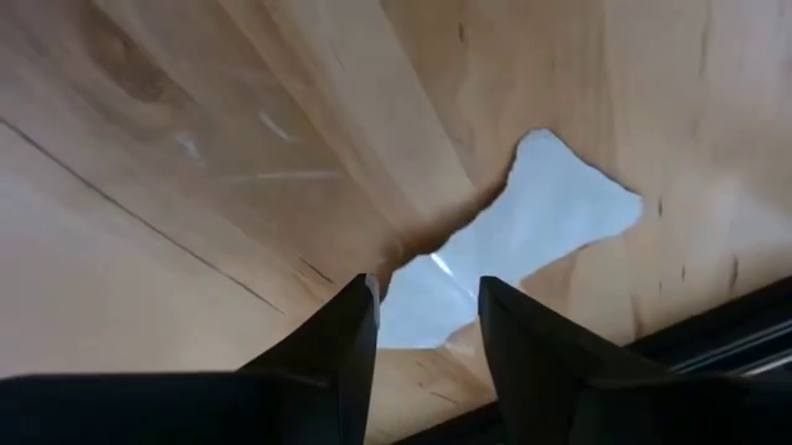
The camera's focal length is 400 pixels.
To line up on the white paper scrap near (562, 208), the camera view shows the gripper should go up.
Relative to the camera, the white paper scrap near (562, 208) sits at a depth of 13.7 cm.
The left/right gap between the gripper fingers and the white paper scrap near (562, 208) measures 4.6 cm to the right.
